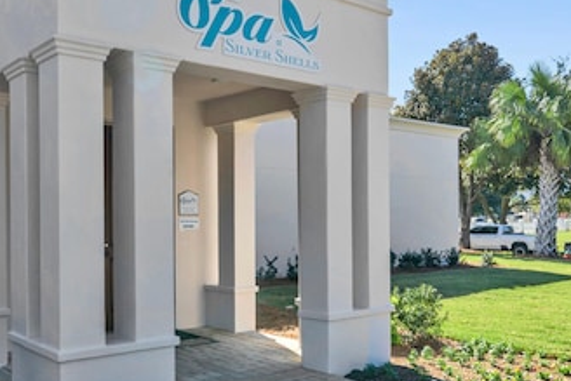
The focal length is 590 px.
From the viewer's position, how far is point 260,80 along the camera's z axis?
6.09 metres

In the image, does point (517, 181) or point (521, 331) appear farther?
point (517, 181)

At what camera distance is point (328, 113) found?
21.0 ft

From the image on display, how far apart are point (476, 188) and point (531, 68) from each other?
1240cm

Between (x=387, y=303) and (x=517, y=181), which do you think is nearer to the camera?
(x=387, y=303)

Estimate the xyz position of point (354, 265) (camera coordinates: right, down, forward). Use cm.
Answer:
(75, 86, 686)

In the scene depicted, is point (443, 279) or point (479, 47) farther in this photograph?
point (479, 47)

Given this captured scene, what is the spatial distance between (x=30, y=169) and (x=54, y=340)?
1502 millimetres

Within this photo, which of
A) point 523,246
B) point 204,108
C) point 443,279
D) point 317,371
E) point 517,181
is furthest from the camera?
point 517,181

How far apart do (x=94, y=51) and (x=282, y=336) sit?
16.5 feet

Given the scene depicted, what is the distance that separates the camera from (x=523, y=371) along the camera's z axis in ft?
22.8

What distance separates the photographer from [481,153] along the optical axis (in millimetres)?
23512

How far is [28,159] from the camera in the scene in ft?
15.9

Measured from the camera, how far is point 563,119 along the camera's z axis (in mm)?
21651

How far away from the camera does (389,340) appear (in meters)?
6.95

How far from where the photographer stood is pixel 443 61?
111 feet

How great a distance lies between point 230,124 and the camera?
27.1 ft

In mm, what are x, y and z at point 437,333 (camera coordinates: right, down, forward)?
(1971, 1904, 8174)

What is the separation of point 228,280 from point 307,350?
2227 mm

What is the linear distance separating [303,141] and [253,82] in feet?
2.97

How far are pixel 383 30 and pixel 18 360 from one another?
5306 mm

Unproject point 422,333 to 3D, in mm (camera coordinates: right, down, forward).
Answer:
(1736, 1872, 8005)

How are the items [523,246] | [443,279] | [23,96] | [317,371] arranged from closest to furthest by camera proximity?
[23,96] < [317,371] < [443,279] < [523,246]
